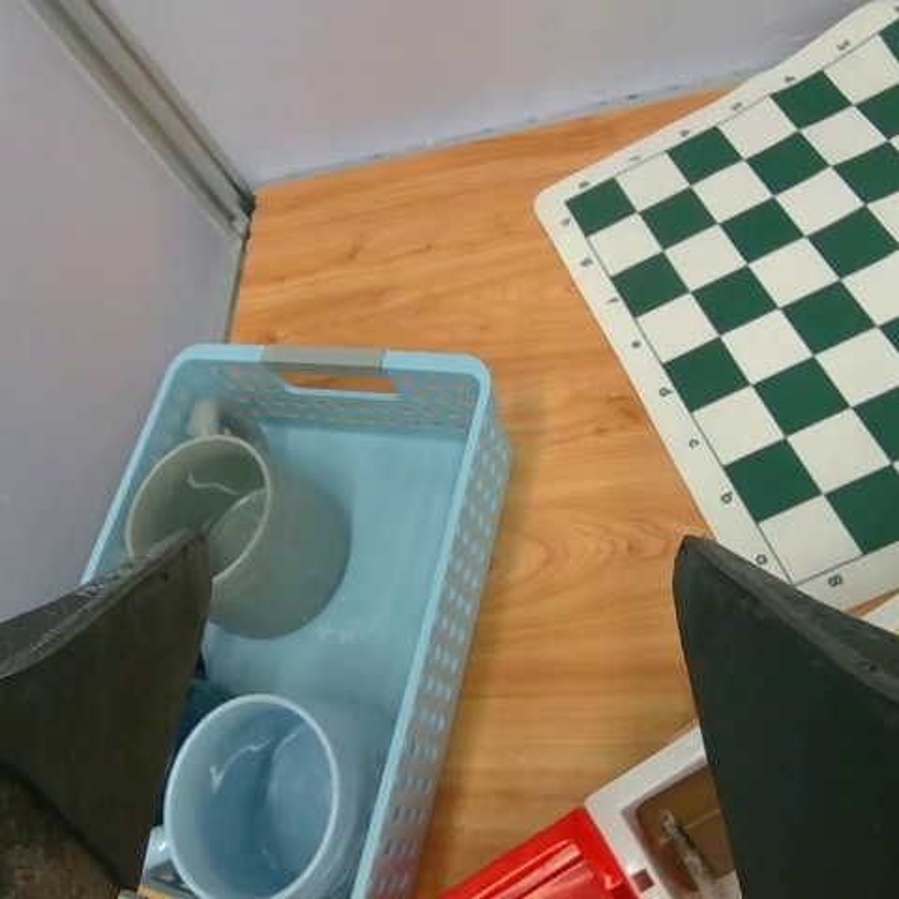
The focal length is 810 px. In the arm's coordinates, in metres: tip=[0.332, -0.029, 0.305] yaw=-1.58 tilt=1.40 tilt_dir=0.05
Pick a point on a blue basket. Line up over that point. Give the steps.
Blue basket: at (403, 450)
Spot straight below the gripper: (643, 767)
Gap right in the picture ≈ -0.124 m
Gap up in the picture ≈ 0.189 m
Picture right, in the arm's axes = (cos(yaw), sin(yaw)) = (cos(-1.58), sin(-1.58)) = (-0.009, -1.000)
Picture up, in the arm's axes = (-sin(yaw), cos(yaw)) = (1.000, -0.009)
Move = gap right · picture right + gap up · picture up = -0.124 · (-0.009, -1.000) + 0.189 · (1.000, -0.009) = (0.190, 0.122) m
New position = tip + move = (0.332, -0.029) + (0.190, 0.122) = (0.522, 0.093) m
Length of the move = √(0.190² + 0.122²) = 0.226 m
Lined up to begin with (within 0.02 m)? 0.226 ≥ 0.02, so no
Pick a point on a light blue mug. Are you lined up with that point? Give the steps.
Light blue mug: at (278, 768)
Spot straight below the gripper: (643, 767)
Gap right in the picture ≈ -0.185 m
Gap up in the picture ≈ 0.003 m
Picture right, in the arm's axes = (cos(yaw), sin(yaw)) = (cos(-1.58), sin(-1.58)) = (-0.009, -1.000)
Picture up, in the arm's axes = (-sin(yaw), cos(yaw)) = (1.000, -0.009)
Move = gap right · picture right + gap up · picture up = -0.185 · (-0.009, -1.000) + 0.003 · (1.000, -0.009) = (0.005, 0.185) m
New position = tip + move = (0.332, -0.029) + (0.005, 0.185) = (0.337, 0.156) m
Length of the move = √(0.005² + 0.185²) = 0.185 m
Lined up (within 0.02 m)? 0.185 ≥ 0.02, so no
